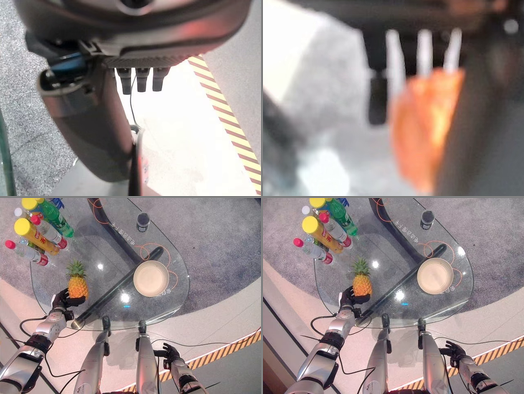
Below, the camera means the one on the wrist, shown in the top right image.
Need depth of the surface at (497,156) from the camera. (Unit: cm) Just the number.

5.6

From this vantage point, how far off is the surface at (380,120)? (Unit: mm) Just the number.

133

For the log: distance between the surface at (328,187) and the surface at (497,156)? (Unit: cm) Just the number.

15.0

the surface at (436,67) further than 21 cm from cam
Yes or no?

no

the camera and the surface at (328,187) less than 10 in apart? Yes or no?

yes

